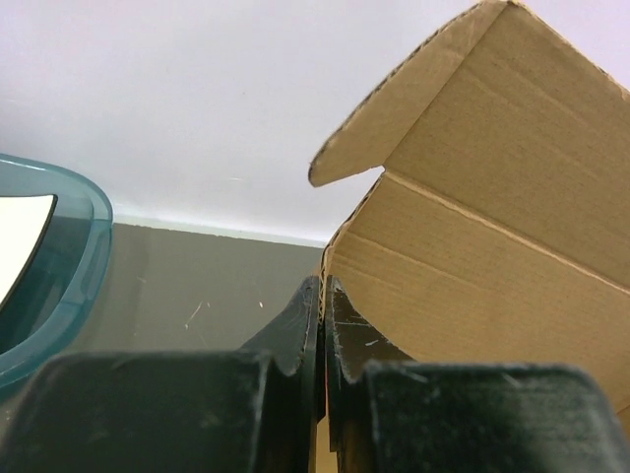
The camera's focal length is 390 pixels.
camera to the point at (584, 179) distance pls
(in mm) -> Approx. 152 mm.
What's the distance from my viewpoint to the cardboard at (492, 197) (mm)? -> Approx. 157 mm.
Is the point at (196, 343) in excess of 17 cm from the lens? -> Yes.
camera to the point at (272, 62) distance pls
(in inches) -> Approx. 16.9 in.
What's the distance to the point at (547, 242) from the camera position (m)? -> Approx. 0.175 m.
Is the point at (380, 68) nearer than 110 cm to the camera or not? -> Yes.
